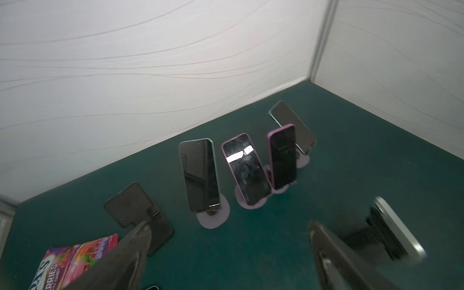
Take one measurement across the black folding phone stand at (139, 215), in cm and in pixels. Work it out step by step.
Real size ≈ 14.7 cm
Endpoints: (119, 193), (164, 243)
Size in the image = √((164 - 119)² + (243 - 193)²) = 67 px
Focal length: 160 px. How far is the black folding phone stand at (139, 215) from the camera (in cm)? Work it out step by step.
Distance from the camera = focal length · real size / size in the image = 160 · 14.7 / 67 = 35.1 cm
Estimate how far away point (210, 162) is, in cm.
34.1
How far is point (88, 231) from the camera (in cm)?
40.3
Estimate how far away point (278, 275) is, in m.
0.320
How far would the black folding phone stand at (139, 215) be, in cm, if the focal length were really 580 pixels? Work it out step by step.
Distance from the camera = focal length · real size / size in the image = 580 · 14.7 / 67 = 127.3 cm
